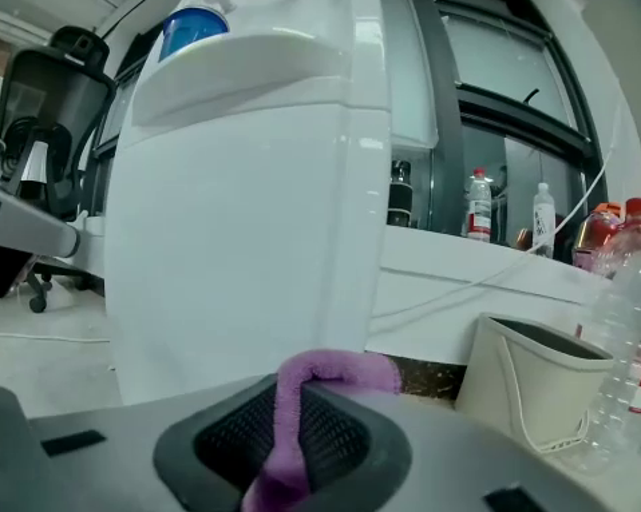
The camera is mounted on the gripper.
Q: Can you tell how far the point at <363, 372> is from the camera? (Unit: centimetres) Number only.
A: 9.4
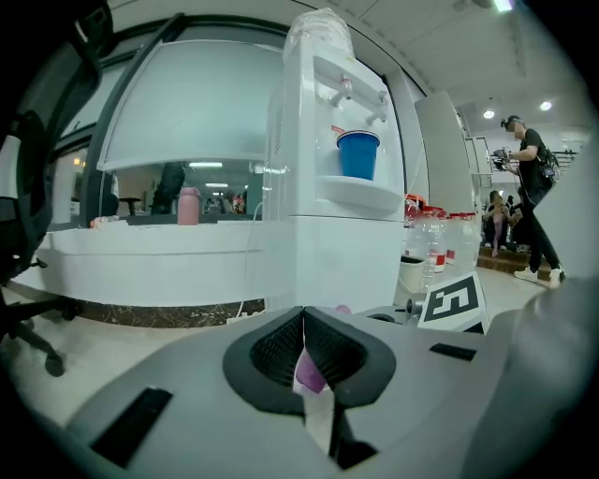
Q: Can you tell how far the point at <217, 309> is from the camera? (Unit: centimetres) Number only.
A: 44.1
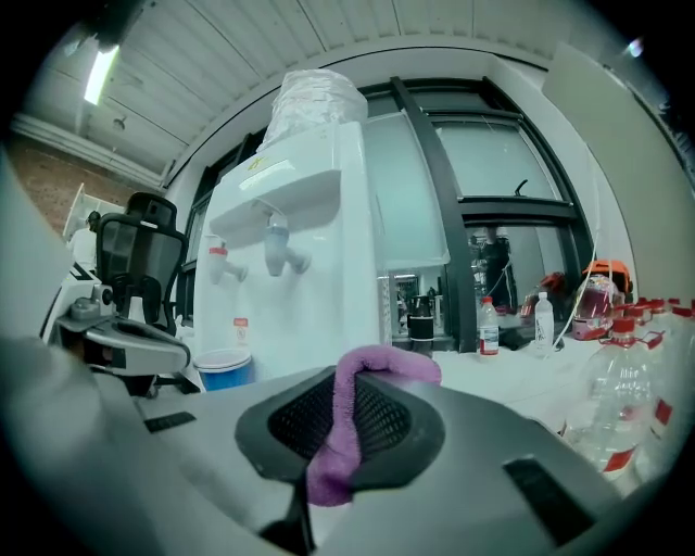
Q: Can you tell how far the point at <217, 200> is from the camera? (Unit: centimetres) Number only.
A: 22.1
